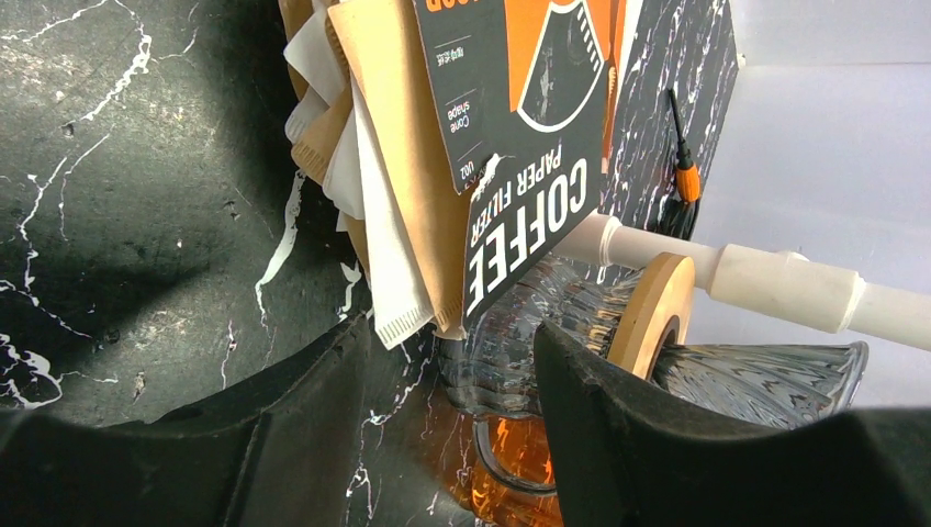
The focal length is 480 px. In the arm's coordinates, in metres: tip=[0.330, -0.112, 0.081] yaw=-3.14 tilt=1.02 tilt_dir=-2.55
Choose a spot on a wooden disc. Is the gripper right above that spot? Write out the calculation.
Wooden disc: pixel (658, 312)
Spot straight below the gripper: (384, 300)
Error right in the image: about 0.090 m
Error up in the image: about -0.019 m
Image right, in the arm's axes = (cos(yaw), sin(yaw)) = (cos(-3.14), sin(-3.14)) = (-1.000, -0.002)
Image up, in the arm's axes = (-sin(yaw), cos(yaw)) = (0.002, -1.000)
Move = error right * image right + error up * image up = 0.090 * (-1.000, -0.002) + (-0.019) * (0.002, -1.000) = (-0.090, 0.019) m
New position = tip + move = (0.330, -0.112) + (-0.090, 0.019) = (0.240, -0.093) m
Length of the move = sqrt((-0.090)^2 + 0.019^2) = 0.092 m
Lined up (within 0.02 m)? 0.092 >= 0.02, so no
